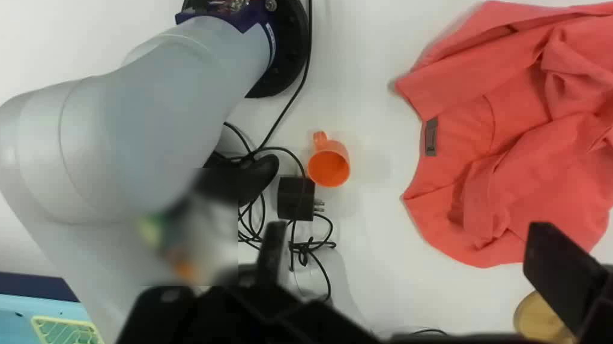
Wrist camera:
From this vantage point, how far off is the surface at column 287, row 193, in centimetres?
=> 61 cm
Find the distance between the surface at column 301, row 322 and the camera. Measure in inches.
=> 4 in
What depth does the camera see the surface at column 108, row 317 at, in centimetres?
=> 33 cm
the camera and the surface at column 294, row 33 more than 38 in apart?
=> no
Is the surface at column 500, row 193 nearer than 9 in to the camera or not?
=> no
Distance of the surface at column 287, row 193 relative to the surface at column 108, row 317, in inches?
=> 13 in
